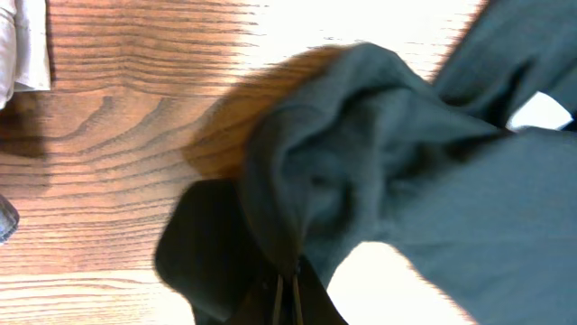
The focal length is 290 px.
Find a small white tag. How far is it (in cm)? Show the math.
Position in the image: (542, 113)
Edges: (538, 92), (539, 126)
Size in pixels = √((539 − 538)² + (126 − 92)²) = 34 px
Actual size ≈ 2.2 cm
Distance = focal length × actual size ÷ size in pixels = 290 × 2.2 ÷ 34 = 18.8 cm
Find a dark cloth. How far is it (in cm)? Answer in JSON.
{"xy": [388, 162], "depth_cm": 18.6}
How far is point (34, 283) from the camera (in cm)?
19.9
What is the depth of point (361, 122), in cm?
17.1
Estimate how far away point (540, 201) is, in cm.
20.8
